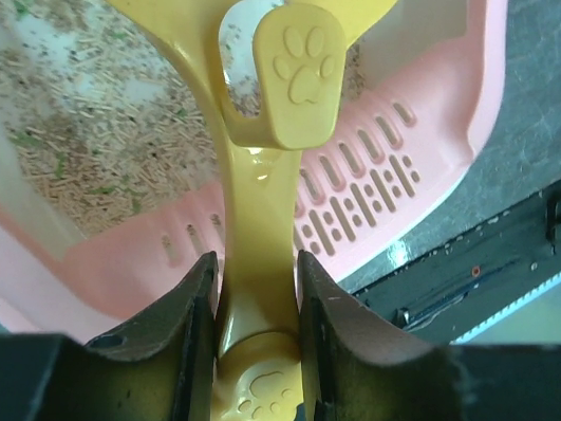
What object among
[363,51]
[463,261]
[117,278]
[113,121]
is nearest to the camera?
[117,278]

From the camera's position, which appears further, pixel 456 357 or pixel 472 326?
pixel 472 326

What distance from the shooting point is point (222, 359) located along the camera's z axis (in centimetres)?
12.5

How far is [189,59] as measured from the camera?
94mm

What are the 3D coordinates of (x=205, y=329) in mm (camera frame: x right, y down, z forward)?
(-18, 28, 98)

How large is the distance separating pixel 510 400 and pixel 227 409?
0.365ft

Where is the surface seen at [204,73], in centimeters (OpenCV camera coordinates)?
(-1.8, -3.2, 9.6)

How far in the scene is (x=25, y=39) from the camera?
0.676 feet

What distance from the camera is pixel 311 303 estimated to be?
10.4cm

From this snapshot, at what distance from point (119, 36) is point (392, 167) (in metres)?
0.163

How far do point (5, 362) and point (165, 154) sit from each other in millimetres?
230

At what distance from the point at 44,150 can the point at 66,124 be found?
0.061 ft

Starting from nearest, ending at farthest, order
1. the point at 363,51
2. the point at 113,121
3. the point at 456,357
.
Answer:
the point at 456,357 < the point at 113,121 < the point at 363,51

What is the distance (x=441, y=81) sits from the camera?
209 millimetres

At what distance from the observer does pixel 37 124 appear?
0.219 metres

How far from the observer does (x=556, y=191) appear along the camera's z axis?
42.7 centimetres

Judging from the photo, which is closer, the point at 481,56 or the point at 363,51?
the point at 481,56

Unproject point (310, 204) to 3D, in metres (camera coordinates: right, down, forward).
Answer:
(0.014, -0.003, 0.199)

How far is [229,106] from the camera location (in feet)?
0.328

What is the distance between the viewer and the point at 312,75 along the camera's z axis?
8.9 centimetres

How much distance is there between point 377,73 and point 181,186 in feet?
0.514

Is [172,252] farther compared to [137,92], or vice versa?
[137,92]

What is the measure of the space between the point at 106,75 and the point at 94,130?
3.1 cm
